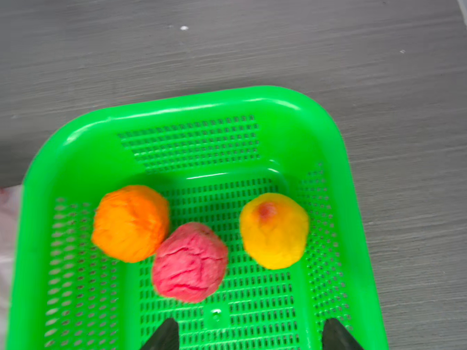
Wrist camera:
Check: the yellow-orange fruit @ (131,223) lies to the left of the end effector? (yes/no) yes
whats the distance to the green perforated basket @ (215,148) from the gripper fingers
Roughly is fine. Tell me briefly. Something like 19 cm.
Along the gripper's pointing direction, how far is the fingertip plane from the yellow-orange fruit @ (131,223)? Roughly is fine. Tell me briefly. Close to 12 cm.
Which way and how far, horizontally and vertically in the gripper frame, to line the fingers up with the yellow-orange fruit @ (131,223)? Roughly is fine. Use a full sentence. Move the gripper 12 cm to the left and 3 cm down.
